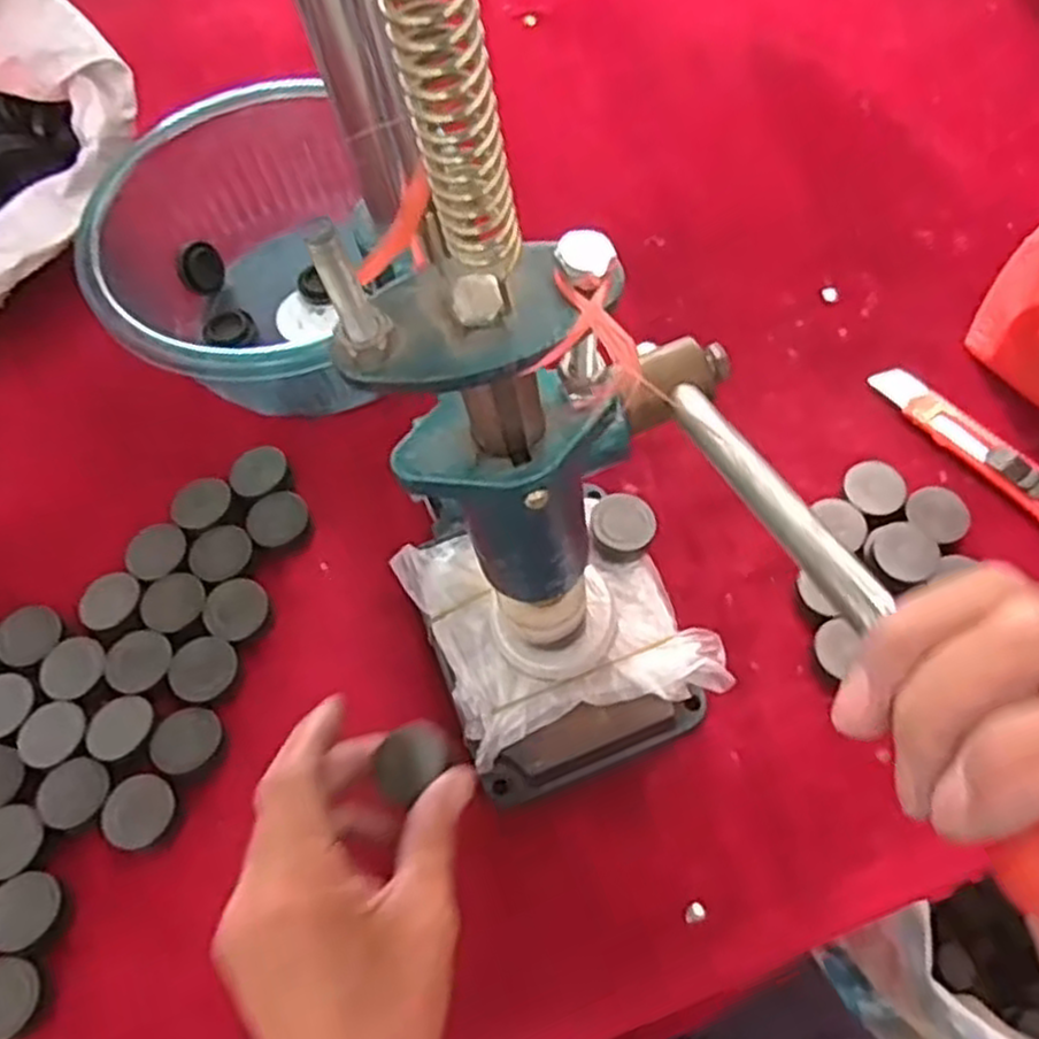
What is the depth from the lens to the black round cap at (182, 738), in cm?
41.9
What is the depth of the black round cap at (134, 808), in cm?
40.7
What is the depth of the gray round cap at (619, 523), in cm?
43.6
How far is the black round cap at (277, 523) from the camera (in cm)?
47.2
